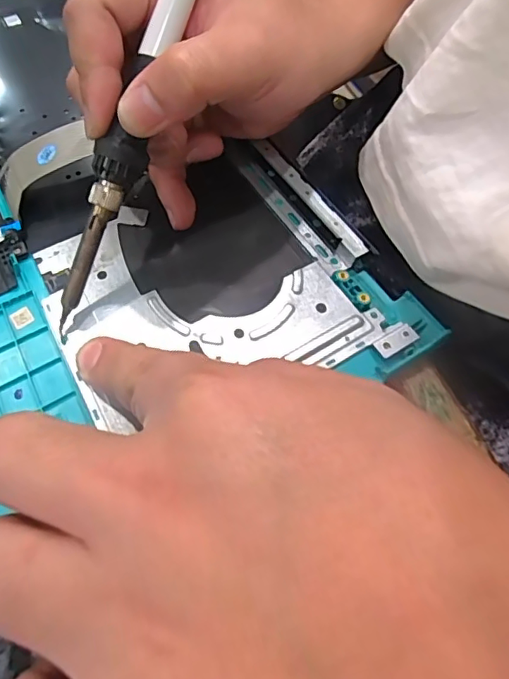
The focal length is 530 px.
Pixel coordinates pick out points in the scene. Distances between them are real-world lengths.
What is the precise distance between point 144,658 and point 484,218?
16.8cm

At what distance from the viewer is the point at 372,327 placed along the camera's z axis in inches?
9.28

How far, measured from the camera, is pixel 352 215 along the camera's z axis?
0.295 metres

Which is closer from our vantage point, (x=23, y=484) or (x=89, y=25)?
(x=23, y=484)

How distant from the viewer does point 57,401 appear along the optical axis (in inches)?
8.12

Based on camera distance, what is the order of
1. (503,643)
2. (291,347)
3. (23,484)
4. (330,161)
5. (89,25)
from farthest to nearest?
(330,161)
(291,347)
(89,25)
(23,484)
(503,643)

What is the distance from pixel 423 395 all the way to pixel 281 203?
10.3 centimetres

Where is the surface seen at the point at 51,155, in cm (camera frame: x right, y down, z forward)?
(-9.6, -8.7, 22.7)

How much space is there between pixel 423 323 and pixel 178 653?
160 mm

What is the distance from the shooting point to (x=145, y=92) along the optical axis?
172mm

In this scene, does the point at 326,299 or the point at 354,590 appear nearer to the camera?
the point at 354,590

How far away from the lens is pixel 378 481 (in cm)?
12.0

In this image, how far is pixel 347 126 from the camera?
31.3 cm

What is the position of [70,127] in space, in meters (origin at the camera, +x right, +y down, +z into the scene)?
(-0.090, -0.103, 0.234)

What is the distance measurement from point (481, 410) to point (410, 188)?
99 millimetres

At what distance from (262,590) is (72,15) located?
0.182m

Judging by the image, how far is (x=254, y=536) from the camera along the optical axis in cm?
11.6

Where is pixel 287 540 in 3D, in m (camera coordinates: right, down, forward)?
(0.004, 0.034, 0.115)

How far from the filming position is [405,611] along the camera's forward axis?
0.111 metres

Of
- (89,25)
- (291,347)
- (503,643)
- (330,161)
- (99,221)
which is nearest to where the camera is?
(503,643)

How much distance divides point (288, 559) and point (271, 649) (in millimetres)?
14

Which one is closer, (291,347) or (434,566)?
(434,566)

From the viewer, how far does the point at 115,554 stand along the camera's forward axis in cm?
12.4
